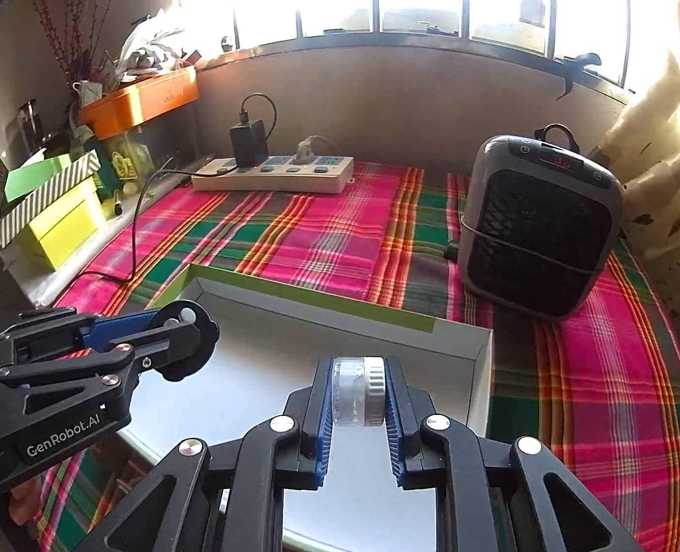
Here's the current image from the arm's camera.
Operator: What depth does the camera see the heater at <539, 231> at? Say it as you would aloud.
Robot: seven inches
Operator: I'm wondering how far the heater at <539, 231> is from the surface at <328, 413>. Say it as you would aloud.
Robot: seven inches
Operator: How far is the small capped jar at <360, 392> from me, looking through this camera? Say it as you would aloud.
Robot: four inches
Operator: Give the depth of the surface at <446, 144> relative to the camera. Say it as you would aloud.
Robot: seventeen inches
Operator: Is the surface at <575, 457> farther from the camera than the surface at <372, 215>, or is it the other way around?
Robot: the surface at <372, 215>
